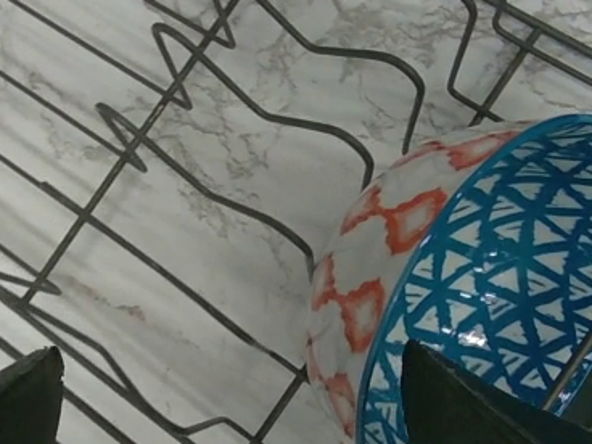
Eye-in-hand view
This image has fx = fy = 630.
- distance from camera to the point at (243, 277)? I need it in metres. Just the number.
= 0.262
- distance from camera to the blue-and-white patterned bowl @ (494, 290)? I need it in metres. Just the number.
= 0.226
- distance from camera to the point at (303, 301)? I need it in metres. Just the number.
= 0.257
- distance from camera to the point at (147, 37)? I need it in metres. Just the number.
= 0.290
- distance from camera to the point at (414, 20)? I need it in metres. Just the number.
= 0.271
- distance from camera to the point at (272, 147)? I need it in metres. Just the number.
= 0.271
